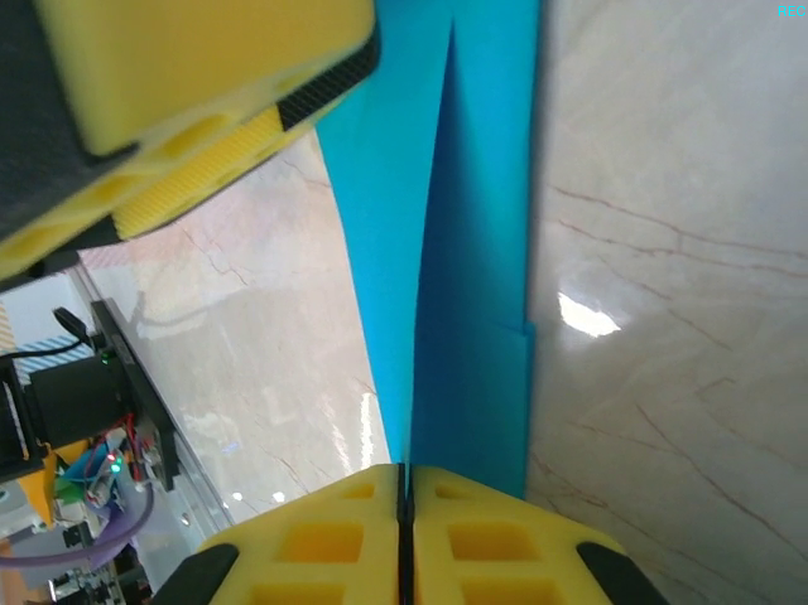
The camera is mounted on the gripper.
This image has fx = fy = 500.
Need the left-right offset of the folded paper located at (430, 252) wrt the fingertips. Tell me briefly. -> 4 millimetres to the right, more or less.
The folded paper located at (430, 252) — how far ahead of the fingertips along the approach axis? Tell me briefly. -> 15 millimetres more.
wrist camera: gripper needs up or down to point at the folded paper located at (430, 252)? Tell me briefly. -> Head up to aim at the folded paper located at (430, 252).
